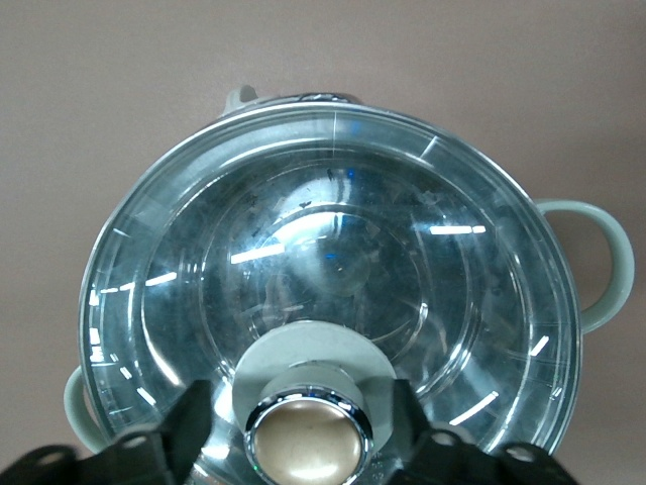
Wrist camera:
1. In image pixels, stepping by dx = x of the loop handle at 622,265 minus x of the lid at 333,232 moves you which way, left or right?
a. left
b. right
b. right
2. If a person looks straight into the lens, is the lid at 333,232 on their right side relative to the loop handle at 622,265?
a. no
b. yes
b. yes
